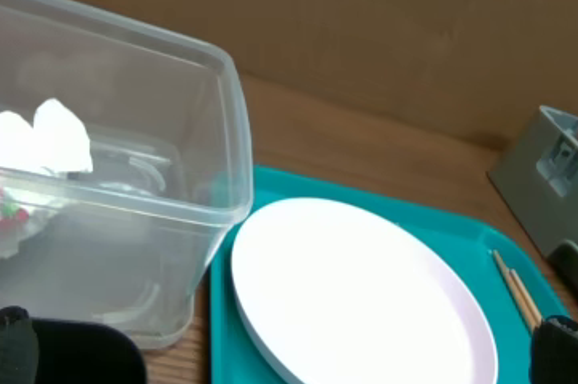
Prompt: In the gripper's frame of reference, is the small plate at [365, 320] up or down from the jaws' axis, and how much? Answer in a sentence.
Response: In the gripper frame, the vertical correction needed to align with the small plate at [365, 320] is 17.6cm down.

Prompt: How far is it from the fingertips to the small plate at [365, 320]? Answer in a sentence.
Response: The Euclidean distance from the gripper fingertips to the small plate is 26.3cm.

